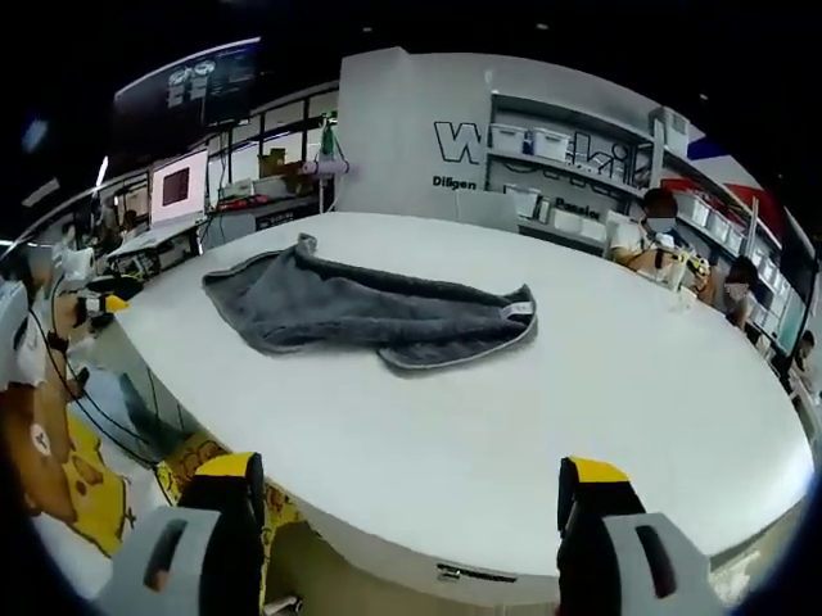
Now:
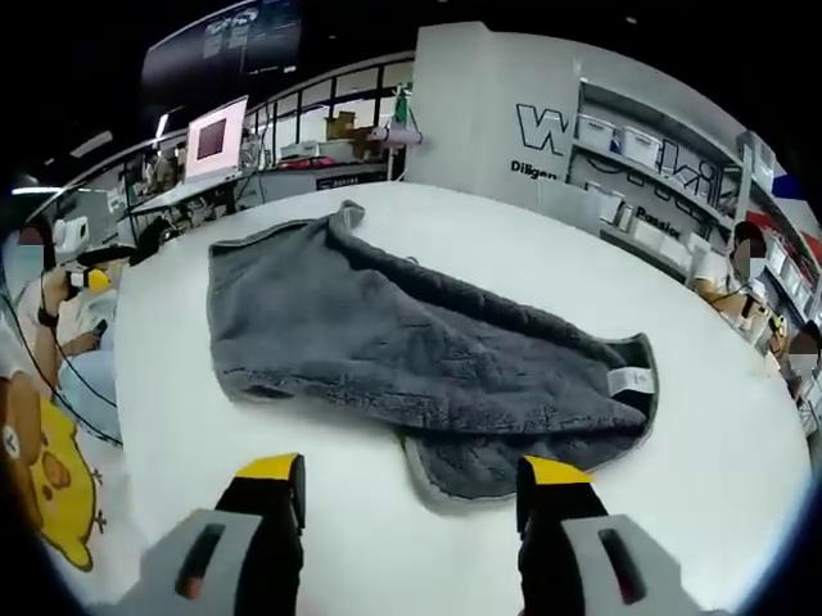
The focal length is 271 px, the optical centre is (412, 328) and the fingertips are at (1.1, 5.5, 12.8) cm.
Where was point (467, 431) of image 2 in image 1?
[410, 339]
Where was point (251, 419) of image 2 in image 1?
[281, 361]
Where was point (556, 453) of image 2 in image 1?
[466, 346]
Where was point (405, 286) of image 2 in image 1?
[362, 281]
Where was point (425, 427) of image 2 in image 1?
[389, 341]
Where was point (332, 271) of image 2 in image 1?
[310, 281]
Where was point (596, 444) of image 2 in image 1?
[491, 341]
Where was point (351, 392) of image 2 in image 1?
[347, 328]
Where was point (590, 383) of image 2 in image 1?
[485, 314]
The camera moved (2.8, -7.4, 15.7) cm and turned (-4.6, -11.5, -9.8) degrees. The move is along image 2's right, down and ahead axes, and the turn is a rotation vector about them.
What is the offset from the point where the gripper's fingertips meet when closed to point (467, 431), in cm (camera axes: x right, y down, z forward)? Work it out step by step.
In image 1: (410, 339)
Lens distortion: too large to triangulate
Depth ≈ 16.0 cm
Right of the camera ≈ 3.5 cm
Down from the camera ≈ 6.5 cm
Offset = (right, down, depth) - fingertips = (3.5, 6.5, 16.0) - (1.1, 5.5, 12.8) = (2.4, 1.0, 3.2) cm
Would closing now pinch that exact spot? no
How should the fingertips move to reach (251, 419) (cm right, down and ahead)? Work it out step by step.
In image 1: (281, 361)
Lens distortion: too large to triangulate
Depth ≈ 16.8 cm
Right of the camera ≈ -12.1 cm
Down from the camera ≈ 6.8 cm
Offset = (right, down, depth) - fingertips = (-12.1, 6.8, 16.8) - (1.1, 5.5, 12.8) = (-13.2, 1.3, 4.0) cm
Would closing now pinch that exact spot? no
